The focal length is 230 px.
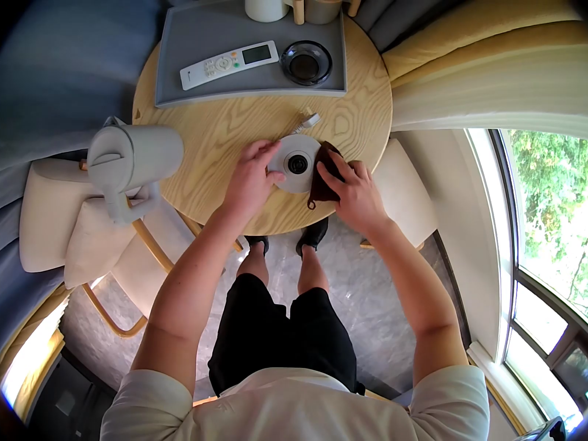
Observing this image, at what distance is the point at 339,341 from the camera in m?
0.608

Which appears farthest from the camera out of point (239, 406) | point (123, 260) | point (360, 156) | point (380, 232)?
point (123, 260)

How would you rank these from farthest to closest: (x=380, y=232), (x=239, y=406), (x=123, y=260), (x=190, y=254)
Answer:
(x=123, y=260) → (x=380, y=232) → (x=190, y=254) → (x=239, y=406)

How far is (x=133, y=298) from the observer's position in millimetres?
865

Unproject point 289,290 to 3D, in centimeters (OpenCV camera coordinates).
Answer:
(-3.1, 44.4, 138.3)

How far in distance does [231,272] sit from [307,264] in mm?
556

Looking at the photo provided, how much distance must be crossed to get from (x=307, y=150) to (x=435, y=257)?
157.7cm

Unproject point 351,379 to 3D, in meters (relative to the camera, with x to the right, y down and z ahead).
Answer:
(0.159, 0.453, 0.511)

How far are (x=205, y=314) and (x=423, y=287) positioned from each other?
0.376m

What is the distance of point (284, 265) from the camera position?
1.345 m

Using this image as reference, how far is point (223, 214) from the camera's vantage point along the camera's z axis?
1.178ft

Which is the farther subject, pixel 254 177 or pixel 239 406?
pixel 254 177

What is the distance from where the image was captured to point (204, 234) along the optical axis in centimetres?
35.1

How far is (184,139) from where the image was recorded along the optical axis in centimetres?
40.9

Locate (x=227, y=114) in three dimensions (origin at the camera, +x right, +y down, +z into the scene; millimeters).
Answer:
(-135, -210, 403)

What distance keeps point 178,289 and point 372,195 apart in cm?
36.5

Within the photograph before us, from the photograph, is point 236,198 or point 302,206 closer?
point 236,198

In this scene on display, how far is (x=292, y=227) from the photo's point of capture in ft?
1.636

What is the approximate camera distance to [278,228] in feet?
1.629

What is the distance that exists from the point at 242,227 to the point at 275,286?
1096 mm

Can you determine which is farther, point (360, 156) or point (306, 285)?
point (306, 285)

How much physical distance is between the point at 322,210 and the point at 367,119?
0.223m

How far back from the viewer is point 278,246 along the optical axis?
131.3 cm
